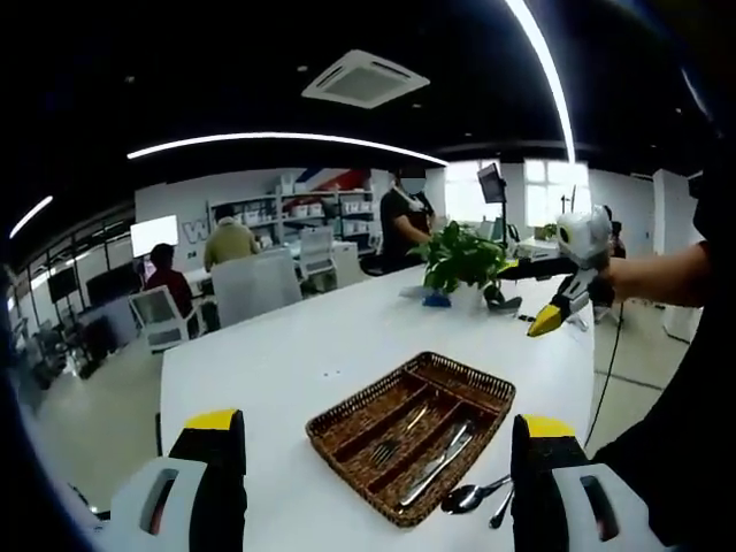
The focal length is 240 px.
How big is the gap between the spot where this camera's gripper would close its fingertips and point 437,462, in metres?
0.315

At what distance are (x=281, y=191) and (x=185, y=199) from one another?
2104mm

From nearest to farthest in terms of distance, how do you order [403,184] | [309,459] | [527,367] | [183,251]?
[309,459] → [527,367] → [403,184] → [183,251]

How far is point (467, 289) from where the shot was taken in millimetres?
885

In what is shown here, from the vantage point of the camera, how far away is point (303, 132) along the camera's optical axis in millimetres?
3178

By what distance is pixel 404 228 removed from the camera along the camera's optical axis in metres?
1.594

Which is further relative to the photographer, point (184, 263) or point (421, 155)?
point (421, 155)

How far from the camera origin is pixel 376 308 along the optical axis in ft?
3.277

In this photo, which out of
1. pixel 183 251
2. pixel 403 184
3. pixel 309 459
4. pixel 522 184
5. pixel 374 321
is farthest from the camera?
pixel 522 184

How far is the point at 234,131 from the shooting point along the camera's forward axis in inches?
96.88

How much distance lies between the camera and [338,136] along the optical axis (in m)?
3.589

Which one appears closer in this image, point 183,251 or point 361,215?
point 183,251

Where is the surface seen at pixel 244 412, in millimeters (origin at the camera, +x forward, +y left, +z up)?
(443, 311, -261)

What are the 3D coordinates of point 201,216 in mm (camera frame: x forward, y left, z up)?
(3605, 3525, 1580)

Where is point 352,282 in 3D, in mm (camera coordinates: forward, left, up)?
(3300, 397, 204)

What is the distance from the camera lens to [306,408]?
474 mm

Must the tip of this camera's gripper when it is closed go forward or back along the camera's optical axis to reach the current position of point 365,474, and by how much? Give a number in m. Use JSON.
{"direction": "forward", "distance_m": 0.193}

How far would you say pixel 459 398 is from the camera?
0.423m

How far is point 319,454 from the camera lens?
0.358 metres

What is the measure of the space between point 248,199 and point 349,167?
261.3 cm

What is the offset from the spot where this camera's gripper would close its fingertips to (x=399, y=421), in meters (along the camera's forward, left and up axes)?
(0.305, -0.038, -0.192)

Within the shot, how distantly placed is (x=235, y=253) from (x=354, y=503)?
2197 millimetres

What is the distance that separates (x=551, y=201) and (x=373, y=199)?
170.91 inches

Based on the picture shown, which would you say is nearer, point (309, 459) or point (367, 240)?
point (309, 459)

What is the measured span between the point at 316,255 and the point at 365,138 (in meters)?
2.825

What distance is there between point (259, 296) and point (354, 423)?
0.916 meters

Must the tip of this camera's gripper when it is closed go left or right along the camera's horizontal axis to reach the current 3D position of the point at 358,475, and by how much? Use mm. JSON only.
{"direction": "left", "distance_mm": 35}
